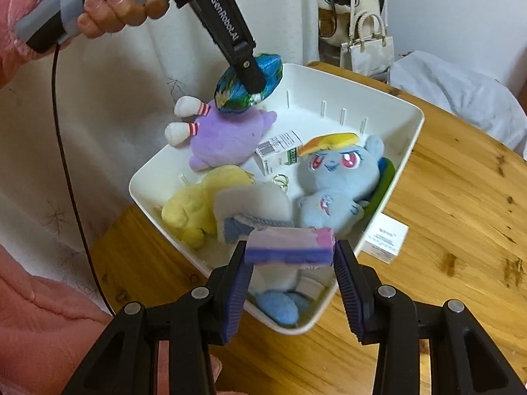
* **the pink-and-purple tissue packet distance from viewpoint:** 0.107 m.
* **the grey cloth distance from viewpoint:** 0.555 m.
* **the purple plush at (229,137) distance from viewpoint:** 0.256 m.
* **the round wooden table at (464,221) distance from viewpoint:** 0.268 m.
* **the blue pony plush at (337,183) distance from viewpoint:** 0.240 m.
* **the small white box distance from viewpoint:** 0.233 m.
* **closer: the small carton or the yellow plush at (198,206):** The yellow plush.
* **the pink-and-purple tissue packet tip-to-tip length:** 0.039 m.
